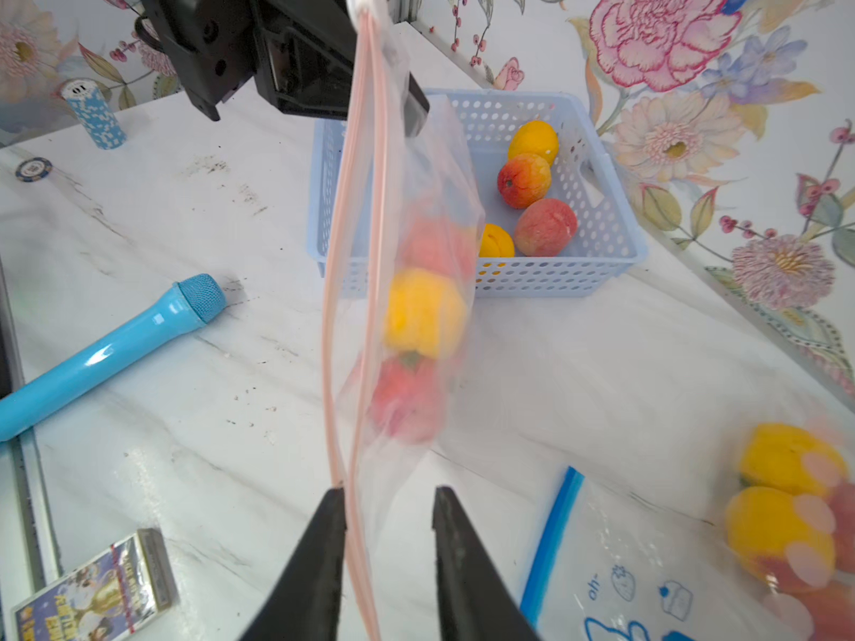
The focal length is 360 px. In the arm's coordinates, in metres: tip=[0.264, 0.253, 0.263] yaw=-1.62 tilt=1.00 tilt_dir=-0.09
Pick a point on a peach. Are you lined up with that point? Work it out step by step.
Peach: at (525, 177)
Where the gripper would land if lowered straight down: (366, 527)
Offset right in the picture ≈ 0.179 m
Offset up in the picture ≈ 0.351 m
Picture right, in the arm's axes = (cos(yaw), sin(yaw)) = (cos(-1.62), sin(-1.62)) = (-0.049, -0.999)
Picture up, in the arm's axes = (-sin(yaw), cos(yaw)) = (0.999, -0.049)
Move = offset right × picture right + offset up × picture up = 0.179 × (-0.049, -0.999) + 0.351 × (0.999, -0.049) = (0.342, -0.196) m
Target = tip + move = (0.264, 0.253) + (0.342, -0.196) = (0.606, 0.057) m
Length of the move = √(0.342² + (-0.196)²) = 0.394 m
Lined up (within 0.02 m)? 0.394 ≥ 0.02, so no
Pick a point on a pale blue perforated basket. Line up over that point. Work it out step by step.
Pale blue perforated basket: at (607, 245)
Where the gripper would land if lowered straight down: (366, 527)
Offset right in the picture ≈ 0.261 m
Offset up in the picture ≈ 0.262 m
Picture right, in the arm's axes = (cos(yaw), sin(yaw)) = (cos(-1.62), sin(-1.62)) = (-0.049, -0.999)
Picture up, in the arm's axes = (-sin(yaw), cos(yaw)) = (0.999, -0.049)
Move = offset right × picture right + offset up × picture up = 0.261 × (-0.049, -0.999) + 0.262 × (0.999, -0.049) = (0.249, -0.274) m
Target = tip + move = (0.264, 0.253) + (0.249, -0.274) = (0.513, -0.021) m
Length of the move = √(0.249² + (-0.274)²) = 0.370 m
Lined up before the move (within 0.02 m)? 0.370 ≥ 0.02, so no
